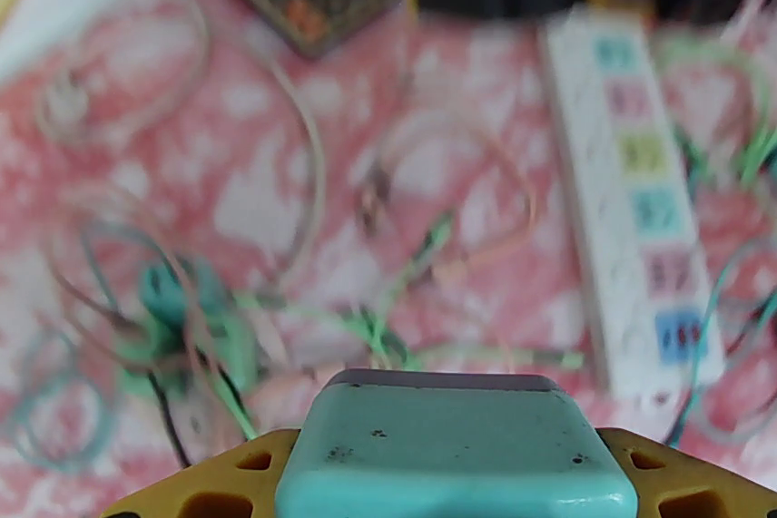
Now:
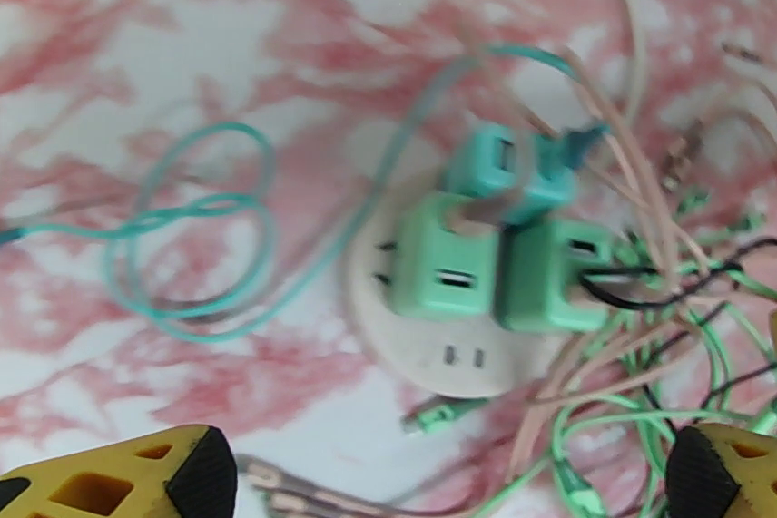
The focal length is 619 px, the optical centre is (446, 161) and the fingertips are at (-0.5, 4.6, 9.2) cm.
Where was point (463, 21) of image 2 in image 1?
[172, 188]
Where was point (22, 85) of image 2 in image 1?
out of view
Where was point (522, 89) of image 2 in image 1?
[224, 220]
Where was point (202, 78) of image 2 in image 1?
[36, 308]
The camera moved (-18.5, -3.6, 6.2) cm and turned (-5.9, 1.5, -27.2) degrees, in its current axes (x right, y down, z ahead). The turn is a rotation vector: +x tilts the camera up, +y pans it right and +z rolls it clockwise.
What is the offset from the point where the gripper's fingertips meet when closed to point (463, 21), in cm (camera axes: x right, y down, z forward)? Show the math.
Match in image 1: (172, 188)
Lens distortion: too large to triangulate
Depth by eye ≈ 31.8 cm
Right of the camera ≈ 0.9 cm
Down from the camera ≈ -7.4 cm
From the fingertips = (right, down, depth) − fingertips = (0.9, -7.4, 31.8) − (-0.5, 4.6, 9.2) = (1.4, -12.0, 22.6) cm
Is that point where the fingertips would close? no
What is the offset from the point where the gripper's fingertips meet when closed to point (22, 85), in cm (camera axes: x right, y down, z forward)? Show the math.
Match in image 1: out of view, so can't triangulate
Depth by eye ≈ 24.2 cm
Right of the camera ≈ -20.7 cm
Down from the camera ≈ -3.7 cm
From the fingertips = (right, down, depth) − fingertips = (-20.7, -3.7, 24.2) − (-0.5, 4.6, 9.2) = (-20.2, -8.3, 15.0) cm
Is that point where the fingertips would close? no
